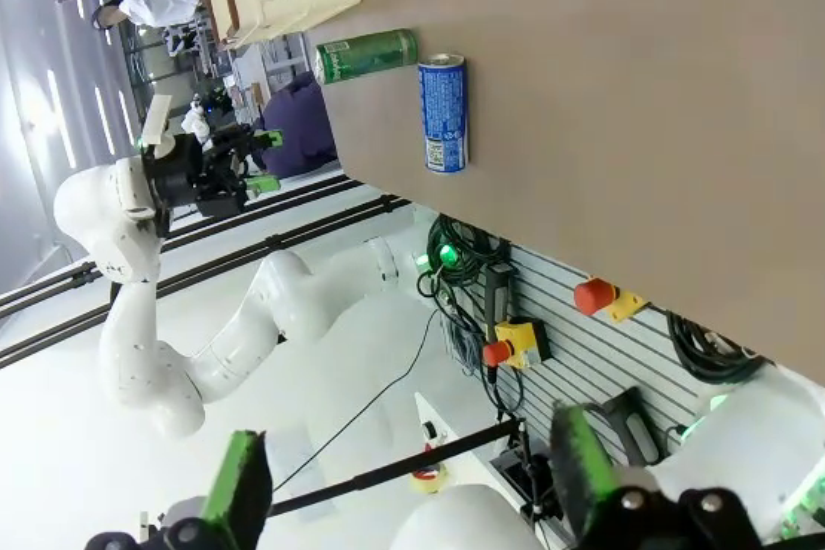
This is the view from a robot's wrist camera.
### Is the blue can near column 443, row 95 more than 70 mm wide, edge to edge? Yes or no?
No

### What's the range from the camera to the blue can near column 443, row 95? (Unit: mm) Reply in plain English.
Its depth is about 564 mm.

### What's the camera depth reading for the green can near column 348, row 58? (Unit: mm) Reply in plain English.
Estimated at 620 mm.

